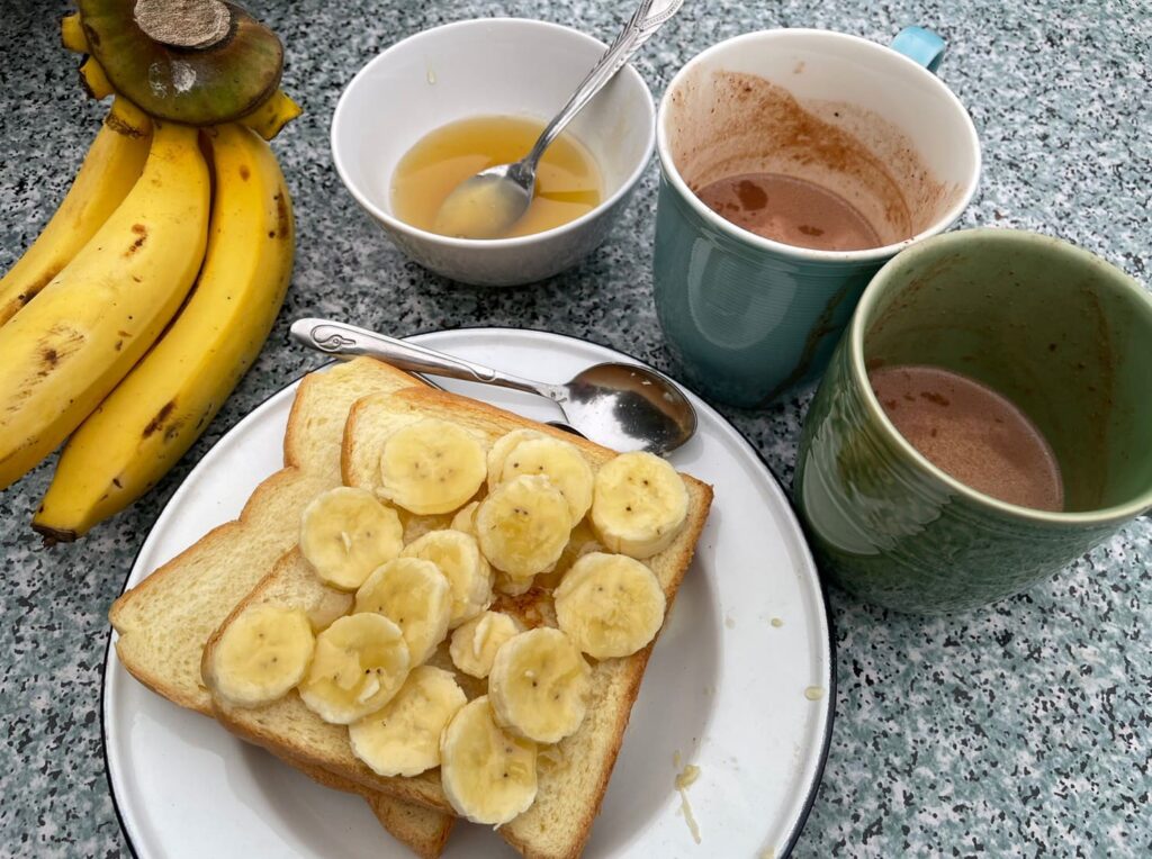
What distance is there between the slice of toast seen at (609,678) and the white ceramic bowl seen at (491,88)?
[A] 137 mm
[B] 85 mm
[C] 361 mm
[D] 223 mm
[D]
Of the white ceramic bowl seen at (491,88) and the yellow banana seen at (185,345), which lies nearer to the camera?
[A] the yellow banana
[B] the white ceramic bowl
[A]
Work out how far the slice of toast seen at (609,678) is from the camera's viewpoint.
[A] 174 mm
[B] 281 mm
[B]
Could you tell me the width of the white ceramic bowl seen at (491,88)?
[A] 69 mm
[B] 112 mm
[B]
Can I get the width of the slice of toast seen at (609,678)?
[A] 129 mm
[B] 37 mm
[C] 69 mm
[A]
